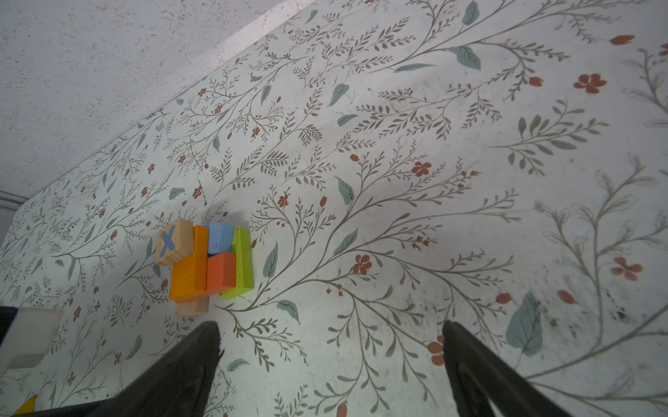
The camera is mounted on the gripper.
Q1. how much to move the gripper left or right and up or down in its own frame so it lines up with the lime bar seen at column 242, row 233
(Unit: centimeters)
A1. left 8.9 cm / down 4.6 cm

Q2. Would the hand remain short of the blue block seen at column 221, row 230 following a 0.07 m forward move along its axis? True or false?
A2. true

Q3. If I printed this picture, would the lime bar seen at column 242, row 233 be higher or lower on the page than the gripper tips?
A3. higher

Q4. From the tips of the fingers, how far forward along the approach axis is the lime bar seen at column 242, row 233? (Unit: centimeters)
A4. 13.9 cm

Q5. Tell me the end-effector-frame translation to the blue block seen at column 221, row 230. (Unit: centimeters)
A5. left 10.5 cm / down 3.7 cm / forward 13.0 cm

